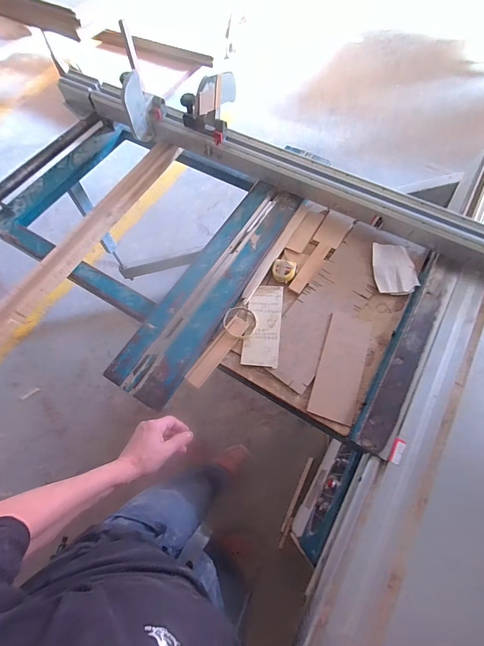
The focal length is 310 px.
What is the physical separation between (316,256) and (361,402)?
367mm

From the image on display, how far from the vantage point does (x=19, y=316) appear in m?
0.733

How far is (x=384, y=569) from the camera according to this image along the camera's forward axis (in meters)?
0.514

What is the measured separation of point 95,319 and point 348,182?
1.204 meters

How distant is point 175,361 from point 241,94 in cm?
210.7

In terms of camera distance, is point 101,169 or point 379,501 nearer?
point 379,501

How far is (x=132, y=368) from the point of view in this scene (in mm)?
674

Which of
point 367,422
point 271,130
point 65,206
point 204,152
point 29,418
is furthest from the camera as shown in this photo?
point 271,130

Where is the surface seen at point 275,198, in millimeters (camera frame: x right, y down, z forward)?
(91, -343, 861)

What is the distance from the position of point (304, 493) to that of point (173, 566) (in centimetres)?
96.8

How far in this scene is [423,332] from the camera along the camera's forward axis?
2.245 feet

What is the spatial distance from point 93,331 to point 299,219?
109.2 centimetres

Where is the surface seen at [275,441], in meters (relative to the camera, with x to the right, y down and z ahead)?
(0.143, 0.505, 1.334)

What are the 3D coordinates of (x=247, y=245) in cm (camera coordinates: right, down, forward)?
(1.3, -19.6, 79.4)

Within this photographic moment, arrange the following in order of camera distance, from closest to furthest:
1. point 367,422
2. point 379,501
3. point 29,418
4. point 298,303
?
1. point 379,501
2. point 367,422
3. point 298,303
4. point 29,418

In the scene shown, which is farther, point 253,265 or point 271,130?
point 271,130

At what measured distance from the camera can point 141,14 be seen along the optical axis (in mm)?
2050

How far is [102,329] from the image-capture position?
1.447m

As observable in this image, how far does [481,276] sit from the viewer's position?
735mm

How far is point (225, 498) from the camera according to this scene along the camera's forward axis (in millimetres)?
1220

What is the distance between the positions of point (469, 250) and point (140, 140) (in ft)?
3.008

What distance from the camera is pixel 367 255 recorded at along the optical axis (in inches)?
30.88

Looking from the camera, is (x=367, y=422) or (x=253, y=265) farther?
(x=253, y=265)
